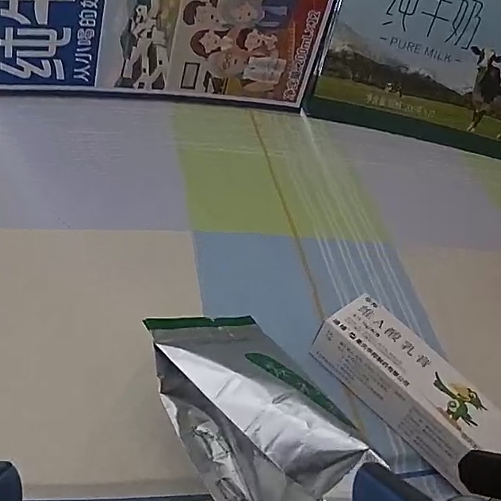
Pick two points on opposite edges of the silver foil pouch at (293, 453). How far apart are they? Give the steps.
Real size ≈ 6.3 cm
Edge pixels: (210, 493), (353, 425)
Size in the image = sqrt((353 - 210)^2 + (493 - 425)^2) = 158 px
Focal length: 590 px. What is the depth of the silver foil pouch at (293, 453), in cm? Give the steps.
Depth = focal length * real size / size in the image = 590 * 6.3 / 158 = 23.5 cm
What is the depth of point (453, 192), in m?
0.47
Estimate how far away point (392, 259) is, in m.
0.39
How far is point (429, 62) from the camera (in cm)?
46.1
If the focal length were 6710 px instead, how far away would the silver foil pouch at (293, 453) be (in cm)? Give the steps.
Depth = focal length * real size / size in the image = 6710 * 6.3 / 158 = 267.6 cm
